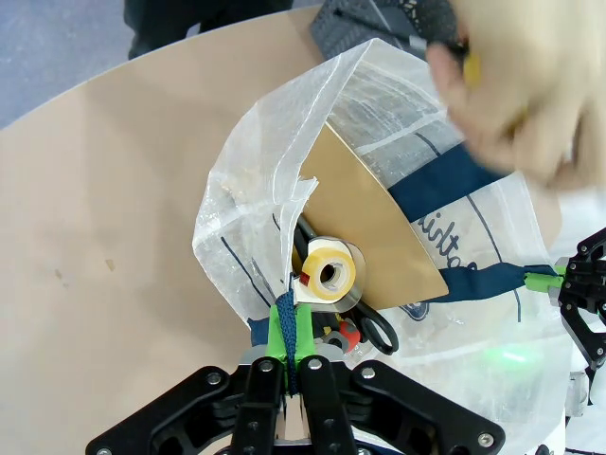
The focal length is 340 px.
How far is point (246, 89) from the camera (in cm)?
37.2
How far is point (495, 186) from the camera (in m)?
0.215
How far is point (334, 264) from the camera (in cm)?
30.8
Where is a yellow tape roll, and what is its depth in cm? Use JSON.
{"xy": [331, 288], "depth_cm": 31.0}
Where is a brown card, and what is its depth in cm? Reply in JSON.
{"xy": [350, 208], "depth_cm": 28.6}
